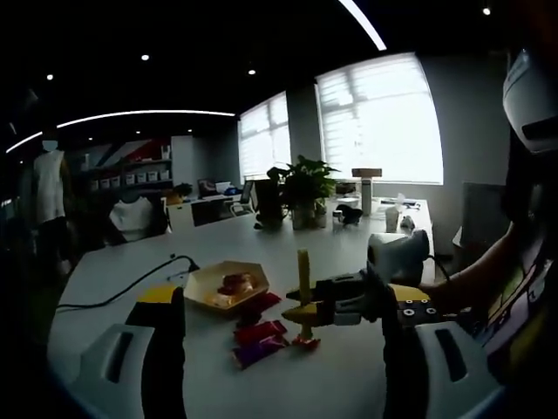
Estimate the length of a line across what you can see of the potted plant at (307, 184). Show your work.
Actual size ~ 34.3 cm
Edge pixels: (297, 163), (325, 221)
Size in the image = sqrt((325 - 297)**2 + (221 - 163)**2) = 64 px
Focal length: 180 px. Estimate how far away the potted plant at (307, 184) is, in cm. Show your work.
Distance from the camera = focal length * actual size / size in the image = 180 * 34.3 / 64 = 96.5 cm
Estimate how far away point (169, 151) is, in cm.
400.9
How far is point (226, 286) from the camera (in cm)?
38.2
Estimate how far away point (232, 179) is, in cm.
440.0
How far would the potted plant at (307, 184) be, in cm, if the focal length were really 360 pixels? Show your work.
Distance from the camera = focal length * actual size / size in the image = 360 * 34.3 / 64 = 192.9 cm
